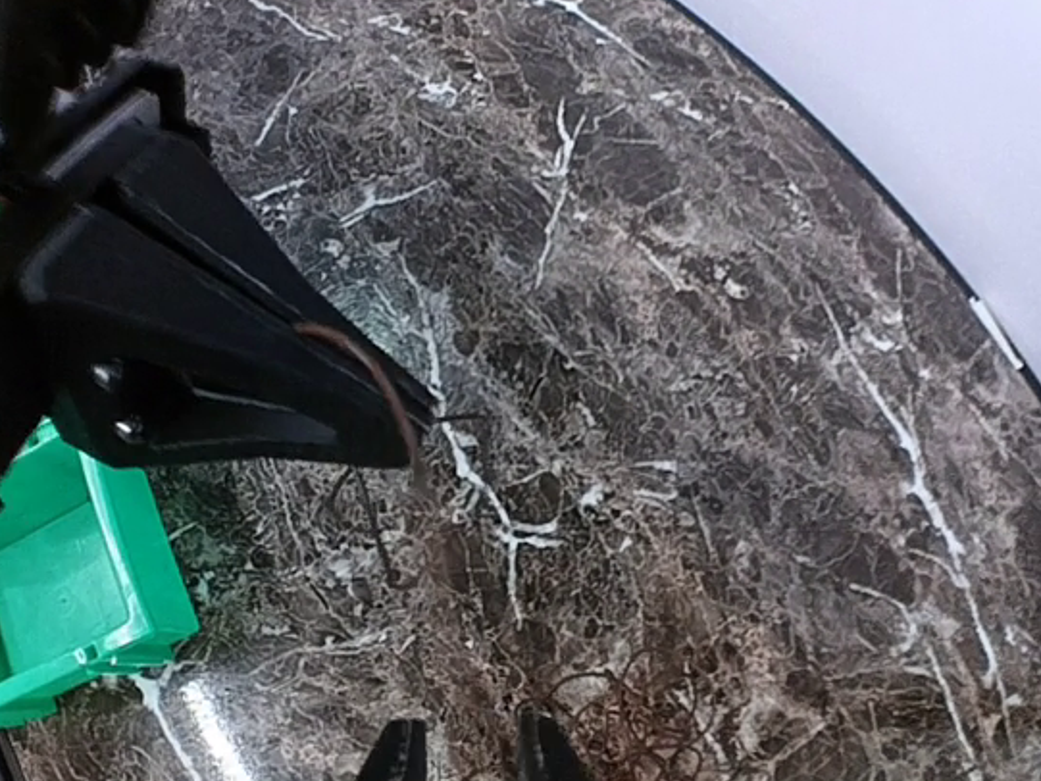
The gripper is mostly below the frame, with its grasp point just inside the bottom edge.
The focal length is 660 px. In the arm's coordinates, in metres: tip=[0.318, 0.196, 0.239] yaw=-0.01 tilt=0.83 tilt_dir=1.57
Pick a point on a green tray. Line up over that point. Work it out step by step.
Green tray: pixel (52, 593)
Going straight down, the gripper lands at: (482, 691)
Offset right in the picture ≈ -0.255 m
Offset up in the picture ≈ 0.038 m
Picture right, in the arm's axes = (cos(yaw), sin(yaw)) = (cos(-0.01), sin(-0.01)) = (1.000, -0.010)
Picture up, in the arm's axes = (-sin(yaw), cos(yaw)) = (0.010, 1.000)
Move = offset right * picture right + offset up * picture up = -0.255 * (1.000, -0.010) + 0.038 * (0.010, 1.000) = (-0.255, 0.041) m
Target = tip + move = (0.318, 0.196) + (-0.255, 0.041) = (0.063, 0.237) m
Length of the move = sqrt((-0.255)^2 + 0.041^2) = 0.258 m
Lined up to begin with (within 0.02 m)? 0.258 >= 0.02, so no
